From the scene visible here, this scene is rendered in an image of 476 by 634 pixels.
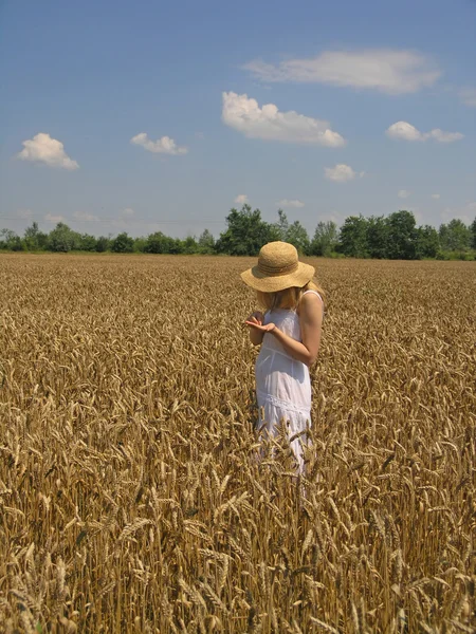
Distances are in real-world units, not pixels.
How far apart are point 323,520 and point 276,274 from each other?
5.31 feet

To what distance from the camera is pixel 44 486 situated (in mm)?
3137

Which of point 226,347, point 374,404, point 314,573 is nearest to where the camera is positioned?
point 314,573

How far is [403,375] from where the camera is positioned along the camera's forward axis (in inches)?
239

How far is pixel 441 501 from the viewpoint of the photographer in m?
2.92

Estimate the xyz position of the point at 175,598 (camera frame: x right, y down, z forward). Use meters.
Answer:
(-0.26, 1.17, 2.46)

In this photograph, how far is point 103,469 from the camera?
2830 mm

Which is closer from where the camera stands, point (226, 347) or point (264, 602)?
point (264, 602)

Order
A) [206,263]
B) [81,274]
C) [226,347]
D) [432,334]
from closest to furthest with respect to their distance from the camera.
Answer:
[226,347], [432,334], [81,274], [206,263]

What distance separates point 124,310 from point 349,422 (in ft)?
25.2

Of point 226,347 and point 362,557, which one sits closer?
point 362,557

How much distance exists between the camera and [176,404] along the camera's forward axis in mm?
3791

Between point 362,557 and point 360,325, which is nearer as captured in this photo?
point 362,557

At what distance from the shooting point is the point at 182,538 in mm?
2584

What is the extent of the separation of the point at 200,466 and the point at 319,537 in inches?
33.9

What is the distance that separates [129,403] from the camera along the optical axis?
15.1 ft

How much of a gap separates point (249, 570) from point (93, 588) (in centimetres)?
75

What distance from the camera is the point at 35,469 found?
3.11 metres

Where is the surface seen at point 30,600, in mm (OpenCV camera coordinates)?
(-566, 773, 1616)

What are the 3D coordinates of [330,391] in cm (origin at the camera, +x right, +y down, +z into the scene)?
(83, 67, 531)

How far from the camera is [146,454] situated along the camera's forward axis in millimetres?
3607

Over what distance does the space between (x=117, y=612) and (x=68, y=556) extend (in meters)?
0.69

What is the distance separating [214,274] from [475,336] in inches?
782
